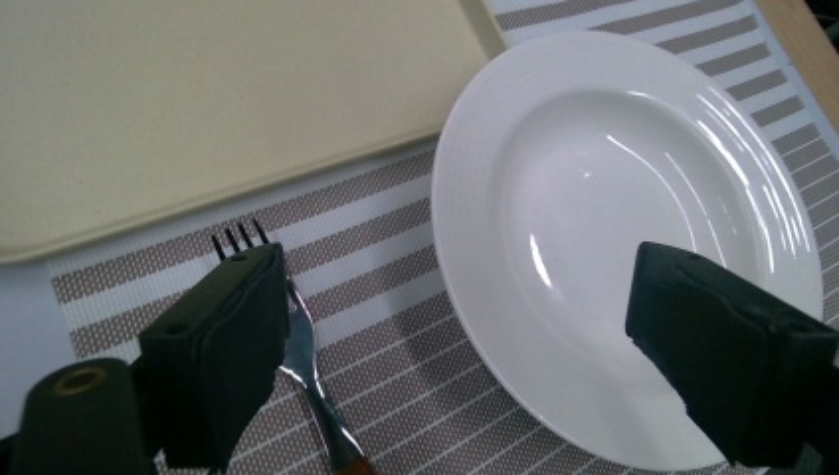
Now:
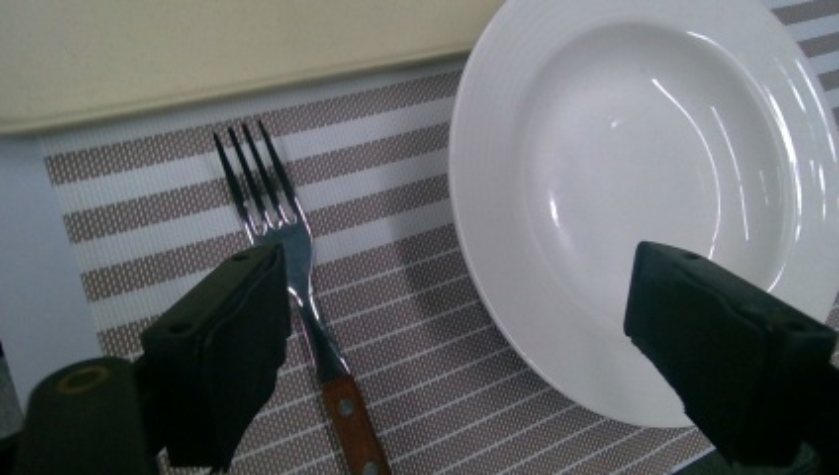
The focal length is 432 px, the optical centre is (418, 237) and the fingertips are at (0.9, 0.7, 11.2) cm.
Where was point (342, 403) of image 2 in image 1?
out of view
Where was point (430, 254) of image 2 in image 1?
[428, 323]
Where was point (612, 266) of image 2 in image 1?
[604, 312]
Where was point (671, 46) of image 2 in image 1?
[620, 106]
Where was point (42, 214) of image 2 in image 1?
[48, 334]
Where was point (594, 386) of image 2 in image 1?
[612, 436]
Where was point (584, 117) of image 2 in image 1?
[554, 176]
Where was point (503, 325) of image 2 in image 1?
[506, 381]
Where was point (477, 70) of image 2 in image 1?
[450, 142]
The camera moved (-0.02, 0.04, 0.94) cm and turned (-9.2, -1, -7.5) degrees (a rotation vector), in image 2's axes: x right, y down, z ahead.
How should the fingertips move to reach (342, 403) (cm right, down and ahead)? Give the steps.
Match in image 1: out of view, so can't triangulate
Depth ≈ 17.4 cm
Right of the camera = (x - centre x) * depth / focal length = (342 - 418) * 17.4 / 432 = -3.1 cm
Down from the camera = (y - centre y) * depth / focal length = (403 - 237) * 17.4 / 432 = 6.7 cm
Offset = (right, down, depth) - fingertips = (-3.1, 6.7, 17.4) - (0.9, 0.7, 11.2) = (-4.0, 6.0, 6.2) cm
Would the fingertips close on that exact spot? no
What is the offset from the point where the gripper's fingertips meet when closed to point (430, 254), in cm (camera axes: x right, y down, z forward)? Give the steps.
Match in image 1: (428, 323)
Lens distortion: small
Without the rotation = (428, 323) rotated by (9.2, 1, 7.5) degrees = (429, 254)
Parallax in x = 429 - 430 = -1 px, too small to triangulate
Depth ≈ 19.5 cm
Right of the camera = (x - centre x) * depth / focal length = (430 - 418) * 19.5 / 432 = 0.5 cm
Down from the camera = (y - centre y) * depth / focal length = (254 - 237) * 19.5 / 432 = 0.8 cm
Offset = (right, down, depth) - fingertips = (0.5, 0.8, 19.5) - (0.9, 0.7, 11.2) = (-0.4, 0.1, 8.3) cm
Would the fingertips close on that exact spot? no
